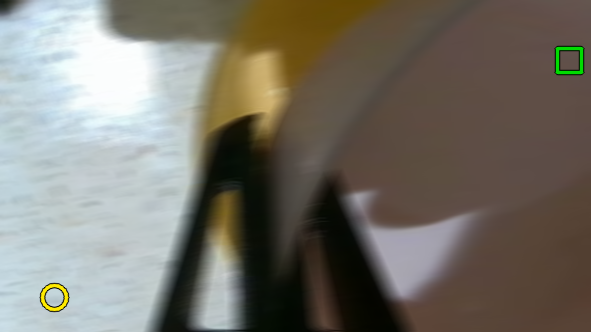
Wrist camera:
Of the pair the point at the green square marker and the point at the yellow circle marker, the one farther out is the point at the yellow circle marker.
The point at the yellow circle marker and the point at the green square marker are 17 centimetres apart.
